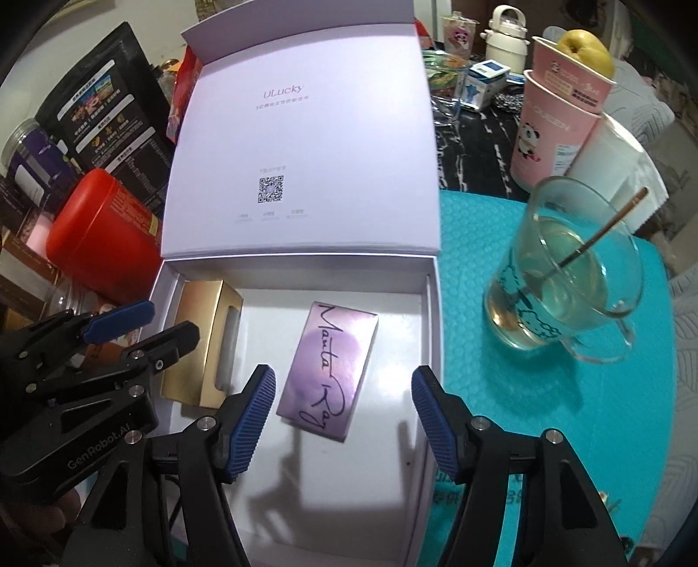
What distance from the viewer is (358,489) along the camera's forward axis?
0.155 metres

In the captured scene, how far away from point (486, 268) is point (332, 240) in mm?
133

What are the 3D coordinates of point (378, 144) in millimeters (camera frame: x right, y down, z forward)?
(23, -100, 153)

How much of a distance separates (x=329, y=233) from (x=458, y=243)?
0.394 feet

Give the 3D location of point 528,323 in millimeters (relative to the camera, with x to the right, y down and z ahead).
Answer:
(109, 15, 132)

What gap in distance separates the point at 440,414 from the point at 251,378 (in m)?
0.073

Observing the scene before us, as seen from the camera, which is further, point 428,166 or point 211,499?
point 428,166

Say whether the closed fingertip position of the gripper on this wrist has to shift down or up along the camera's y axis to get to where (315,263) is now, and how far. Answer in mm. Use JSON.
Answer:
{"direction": "up", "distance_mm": 60}

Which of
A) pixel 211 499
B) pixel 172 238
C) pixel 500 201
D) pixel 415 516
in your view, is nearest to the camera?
pixel 211 499

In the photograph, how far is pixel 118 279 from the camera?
0.596ft

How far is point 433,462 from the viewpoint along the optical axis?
11.6 cm

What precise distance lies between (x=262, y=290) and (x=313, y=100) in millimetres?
162

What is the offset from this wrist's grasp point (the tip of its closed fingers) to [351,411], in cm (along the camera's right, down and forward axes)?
(0.4, 3.9, 3.8)

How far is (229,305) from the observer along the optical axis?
201 mm

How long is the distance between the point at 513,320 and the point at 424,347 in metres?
0.065

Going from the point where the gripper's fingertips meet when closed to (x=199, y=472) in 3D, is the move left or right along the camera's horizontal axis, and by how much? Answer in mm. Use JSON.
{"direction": "left", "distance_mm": 39}

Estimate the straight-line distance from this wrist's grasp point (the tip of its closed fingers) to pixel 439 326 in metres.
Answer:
0.057

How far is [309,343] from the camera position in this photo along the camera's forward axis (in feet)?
0.608

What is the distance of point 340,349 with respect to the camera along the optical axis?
18.1 cm

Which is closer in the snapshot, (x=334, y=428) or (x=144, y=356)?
(x=144, y=356)

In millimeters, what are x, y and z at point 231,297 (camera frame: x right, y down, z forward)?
(-91, -1, 205)

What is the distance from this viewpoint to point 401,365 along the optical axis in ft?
0.605

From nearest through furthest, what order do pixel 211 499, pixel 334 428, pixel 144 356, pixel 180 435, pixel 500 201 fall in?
pixel 211 499
pixel 180 435
pixel 144 356
pixel 334 428
pixel 500 201

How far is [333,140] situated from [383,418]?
193mm

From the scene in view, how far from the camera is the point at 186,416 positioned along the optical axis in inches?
7.54

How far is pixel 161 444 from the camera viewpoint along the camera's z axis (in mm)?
62
